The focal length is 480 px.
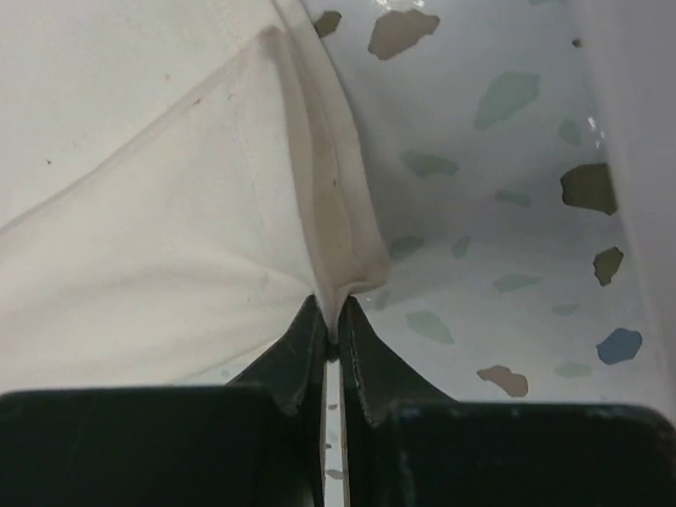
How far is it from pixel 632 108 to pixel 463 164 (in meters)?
0.047

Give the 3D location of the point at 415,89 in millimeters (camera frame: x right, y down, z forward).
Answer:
(23, -49, 141)

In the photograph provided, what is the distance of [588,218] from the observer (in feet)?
0.468

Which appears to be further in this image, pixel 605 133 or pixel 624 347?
pixel 624 347

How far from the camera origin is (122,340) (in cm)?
22.8

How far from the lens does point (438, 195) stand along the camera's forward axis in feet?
0.505

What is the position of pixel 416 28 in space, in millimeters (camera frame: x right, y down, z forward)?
(22, -64, 133)

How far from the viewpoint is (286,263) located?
176mm

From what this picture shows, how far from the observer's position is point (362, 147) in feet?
0.505

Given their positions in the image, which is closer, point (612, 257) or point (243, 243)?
point (612, 257)

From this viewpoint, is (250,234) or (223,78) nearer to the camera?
(223,78)

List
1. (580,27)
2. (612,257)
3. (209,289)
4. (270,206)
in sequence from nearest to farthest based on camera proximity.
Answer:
1. (580,27)
2. (612,257)
3. (270,206)
4. (209,289)

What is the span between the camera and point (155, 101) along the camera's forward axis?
0.169 m

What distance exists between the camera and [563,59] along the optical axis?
12.5cm

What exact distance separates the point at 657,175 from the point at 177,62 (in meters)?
0.153

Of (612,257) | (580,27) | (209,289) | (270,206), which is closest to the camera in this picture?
(580,27)

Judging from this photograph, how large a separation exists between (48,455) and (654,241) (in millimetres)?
159

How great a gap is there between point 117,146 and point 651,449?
193 millimetres

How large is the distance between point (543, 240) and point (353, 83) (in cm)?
7.8

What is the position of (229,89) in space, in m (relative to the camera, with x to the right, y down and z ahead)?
(-0.036, -0.054, 0.156)

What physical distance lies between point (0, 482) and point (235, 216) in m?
0.149

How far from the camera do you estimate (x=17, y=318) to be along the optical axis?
24.4cm

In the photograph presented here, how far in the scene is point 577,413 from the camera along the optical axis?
33 mm
